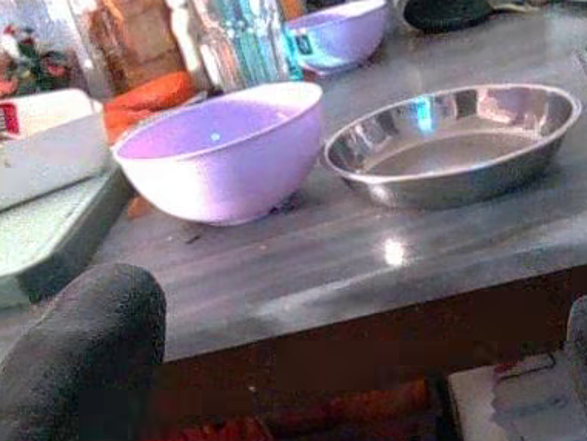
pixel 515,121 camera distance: 400 millimeters
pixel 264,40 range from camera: 599 millimeters
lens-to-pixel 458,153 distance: 400 millimeters
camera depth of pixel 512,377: 846 millimeters
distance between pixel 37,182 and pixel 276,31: 255 millimeters
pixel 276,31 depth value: 605 millimeters
